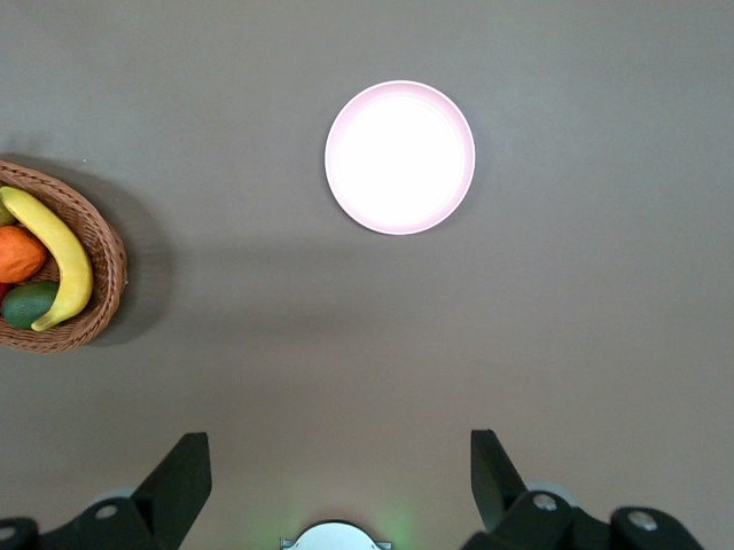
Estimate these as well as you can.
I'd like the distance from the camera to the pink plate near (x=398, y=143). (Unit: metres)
0.588 metres

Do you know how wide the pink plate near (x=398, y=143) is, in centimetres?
19.7 centimetres

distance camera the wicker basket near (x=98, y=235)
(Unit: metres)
0.568 metres

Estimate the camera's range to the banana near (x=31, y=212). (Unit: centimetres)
56.9 centimetres

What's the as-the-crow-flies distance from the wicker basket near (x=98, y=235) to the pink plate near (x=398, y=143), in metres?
0.408 metres

